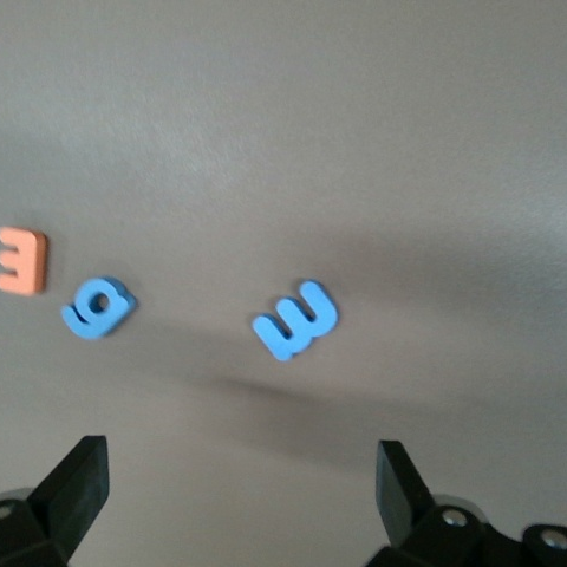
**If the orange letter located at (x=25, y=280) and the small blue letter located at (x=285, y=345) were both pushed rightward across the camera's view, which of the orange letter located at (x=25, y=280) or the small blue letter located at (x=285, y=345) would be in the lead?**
The small blue letter

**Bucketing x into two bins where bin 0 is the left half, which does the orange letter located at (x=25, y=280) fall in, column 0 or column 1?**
Column 0

